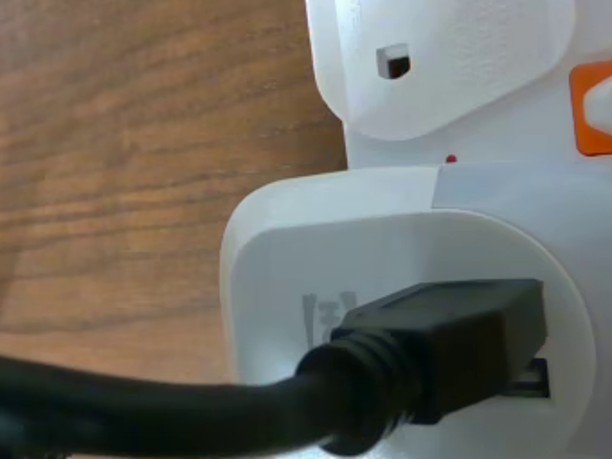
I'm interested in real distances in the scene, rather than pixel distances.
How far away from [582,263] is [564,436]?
2.2 centimetres

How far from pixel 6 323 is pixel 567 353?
0.624 feet

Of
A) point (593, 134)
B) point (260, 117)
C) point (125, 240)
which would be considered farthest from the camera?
point (125, 240)

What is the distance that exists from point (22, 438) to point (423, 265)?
5.2 centimetres

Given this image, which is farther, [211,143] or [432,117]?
[211,143]

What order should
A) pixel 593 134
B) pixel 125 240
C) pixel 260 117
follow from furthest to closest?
pixel 125 240 > pixel 260 117 > pixel 593 134

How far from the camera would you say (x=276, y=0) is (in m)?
0.148

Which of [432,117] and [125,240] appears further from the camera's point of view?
[125,240]

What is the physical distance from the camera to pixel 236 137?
15.7 centimetres

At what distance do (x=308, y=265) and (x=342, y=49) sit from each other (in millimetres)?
47

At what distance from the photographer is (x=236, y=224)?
0.094 m

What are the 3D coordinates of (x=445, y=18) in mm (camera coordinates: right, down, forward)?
(25, -37, 101)

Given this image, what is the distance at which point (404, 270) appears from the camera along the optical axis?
0.251ft

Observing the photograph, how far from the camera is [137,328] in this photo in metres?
0.177

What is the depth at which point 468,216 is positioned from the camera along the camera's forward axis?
0.073m

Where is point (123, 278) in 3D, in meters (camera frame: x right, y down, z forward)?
(-0.055, 0.015, 0.178)

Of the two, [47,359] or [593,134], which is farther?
[47,359]

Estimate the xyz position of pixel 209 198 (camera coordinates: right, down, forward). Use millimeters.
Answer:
(-26, -8, 162)

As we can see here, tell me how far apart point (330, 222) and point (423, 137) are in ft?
0.113

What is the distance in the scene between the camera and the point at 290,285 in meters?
0.086

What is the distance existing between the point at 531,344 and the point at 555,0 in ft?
0.204

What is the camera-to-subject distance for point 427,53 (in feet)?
0.340

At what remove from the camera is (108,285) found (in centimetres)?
18.1
